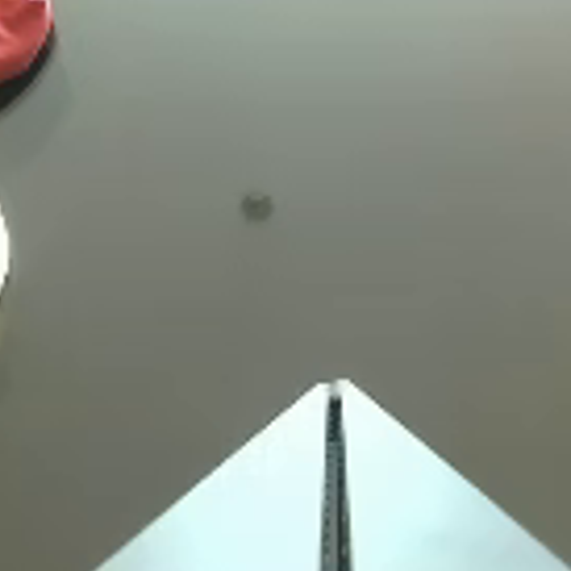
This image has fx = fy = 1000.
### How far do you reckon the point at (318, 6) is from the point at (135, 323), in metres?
Roughly 0.282 metres.

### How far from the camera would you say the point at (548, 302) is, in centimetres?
Maybe 59.5 centimetres.

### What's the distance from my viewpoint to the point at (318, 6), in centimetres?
It's about 72.0 centimetres away.

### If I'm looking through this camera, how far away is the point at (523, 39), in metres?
Approximately 0.702 metres.

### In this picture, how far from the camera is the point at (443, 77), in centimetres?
Its depth is about 68.5 centimetres.

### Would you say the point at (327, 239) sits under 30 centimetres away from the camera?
no

